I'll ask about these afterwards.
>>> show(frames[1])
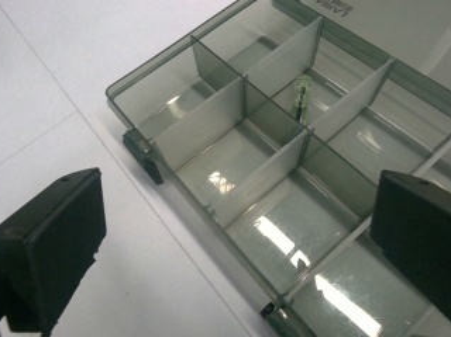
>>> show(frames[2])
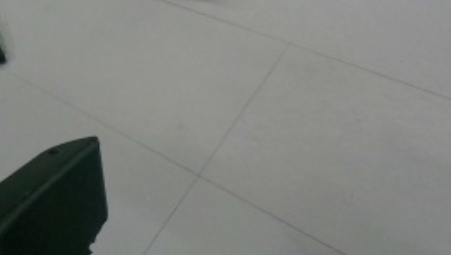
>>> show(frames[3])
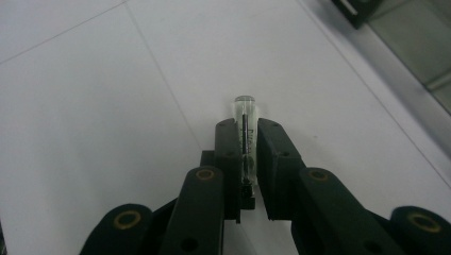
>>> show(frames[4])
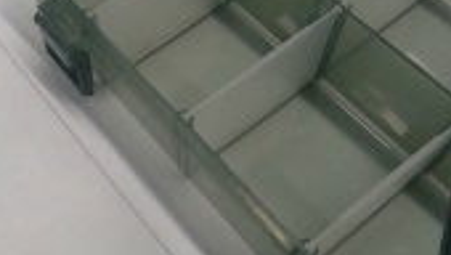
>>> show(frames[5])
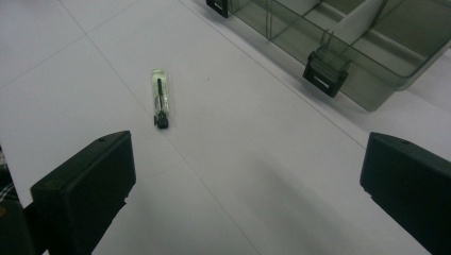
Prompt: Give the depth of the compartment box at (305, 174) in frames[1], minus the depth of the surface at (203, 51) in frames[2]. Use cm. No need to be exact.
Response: -4 centimetres

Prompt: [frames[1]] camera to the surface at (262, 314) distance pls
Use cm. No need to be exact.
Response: 13 centimetres

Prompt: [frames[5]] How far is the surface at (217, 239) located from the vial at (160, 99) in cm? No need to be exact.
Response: 11 centimetres

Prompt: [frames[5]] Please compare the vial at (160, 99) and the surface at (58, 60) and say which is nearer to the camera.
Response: The vial at (160, 99)

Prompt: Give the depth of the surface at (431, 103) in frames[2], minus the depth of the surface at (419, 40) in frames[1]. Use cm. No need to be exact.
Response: -5 centimetres

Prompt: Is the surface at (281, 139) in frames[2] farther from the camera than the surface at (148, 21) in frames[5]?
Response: No

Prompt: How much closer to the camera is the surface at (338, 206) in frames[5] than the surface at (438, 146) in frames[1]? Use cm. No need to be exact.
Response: 4 centimetres

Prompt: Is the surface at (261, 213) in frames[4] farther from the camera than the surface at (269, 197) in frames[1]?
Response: No

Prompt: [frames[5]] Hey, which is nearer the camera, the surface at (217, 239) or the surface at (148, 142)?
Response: The surface at (217, 239)

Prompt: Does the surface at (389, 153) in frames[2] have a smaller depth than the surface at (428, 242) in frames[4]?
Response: Yes

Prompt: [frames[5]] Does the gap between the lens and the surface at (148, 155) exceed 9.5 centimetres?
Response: Yes

